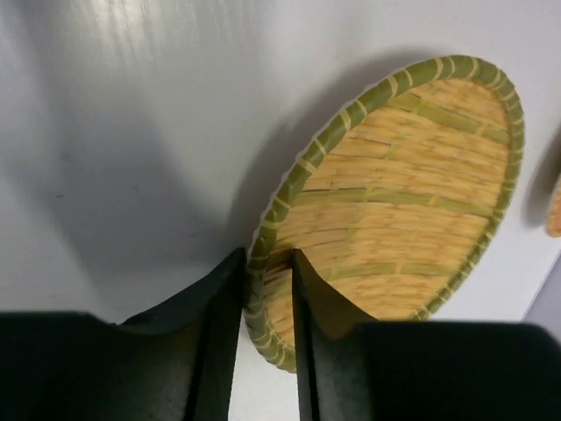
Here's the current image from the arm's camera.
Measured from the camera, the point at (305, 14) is 11.0 centimetres away.
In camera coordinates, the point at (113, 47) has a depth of 8.7 centimetres.
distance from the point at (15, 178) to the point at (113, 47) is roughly 4.3 centimetres
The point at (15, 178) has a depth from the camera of 8.9 centimetres.
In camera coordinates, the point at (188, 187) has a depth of 11.8 centimetres.
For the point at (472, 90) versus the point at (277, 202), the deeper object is the point at (472, 90).
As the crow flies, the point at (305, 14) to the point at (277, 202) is 6.5 centimetres.
